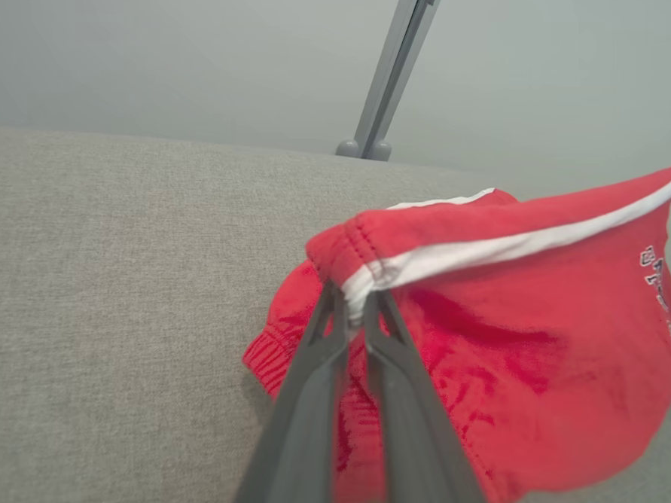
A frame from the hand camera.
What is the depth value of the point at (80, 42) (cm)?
47.0 centimeters

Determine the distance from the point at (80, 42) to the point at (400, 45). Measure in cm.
43.4 centimeters

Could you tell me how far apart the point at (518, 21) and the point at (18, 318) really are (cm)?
74.4 centimeters

